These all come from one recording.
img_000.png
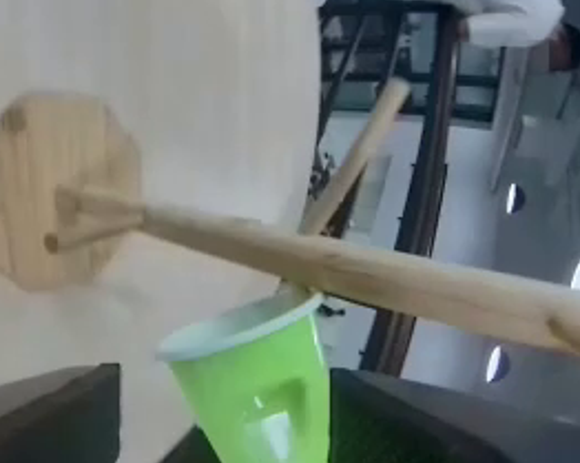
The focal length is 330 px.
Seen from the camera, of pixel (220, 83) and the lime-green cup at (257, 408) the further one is pixel (220, 83).
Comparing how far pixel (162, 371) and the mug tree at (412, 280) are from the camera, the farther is pixel (162, 371).
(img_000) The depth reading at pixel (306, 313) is 10.5 cm.
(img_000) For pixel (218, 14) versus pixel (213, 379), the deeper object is pixel (218, 14).
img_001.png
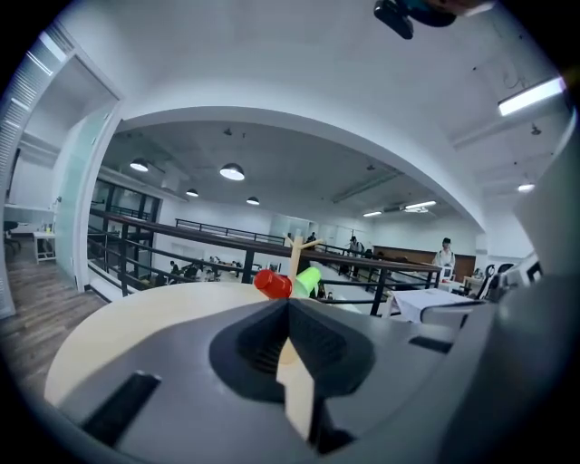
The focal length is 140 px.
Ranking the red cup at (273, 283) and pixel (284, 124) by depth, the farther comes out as pixel (284, 124).
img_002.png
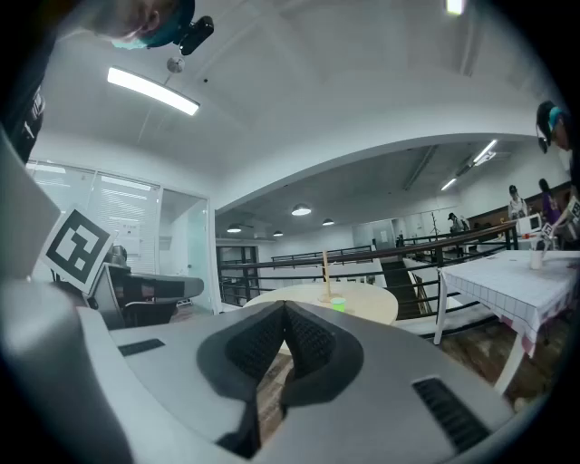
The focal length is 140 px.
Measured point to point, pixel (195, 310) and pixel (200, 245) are 139.9 cm apart.
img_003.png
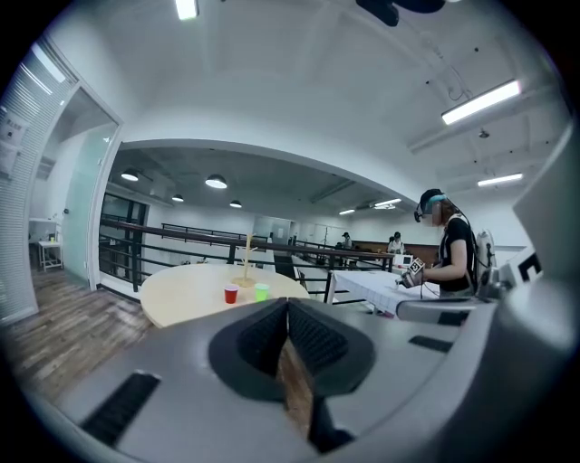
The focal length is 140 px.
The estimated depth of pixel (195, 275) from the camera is 76.2 cm.
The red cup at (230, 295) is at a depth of 55.1 cm.
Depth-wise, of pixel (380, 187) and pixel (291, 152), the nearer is pixel (291, 152).
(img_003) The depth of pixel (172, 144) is 120.3 cm.
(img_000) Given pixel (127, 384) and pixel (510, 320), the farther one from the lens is pixel (127, 384).
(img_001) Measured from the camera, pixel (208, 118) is 95.0 cm away.
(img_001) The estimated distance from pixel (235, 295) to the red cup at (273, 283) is 41.3 cm.
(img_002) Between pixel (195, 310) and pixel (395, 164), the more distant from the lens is pixel (395, 164).
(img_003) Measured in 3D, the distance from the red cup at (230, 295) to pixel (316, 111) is 230.0 cm.
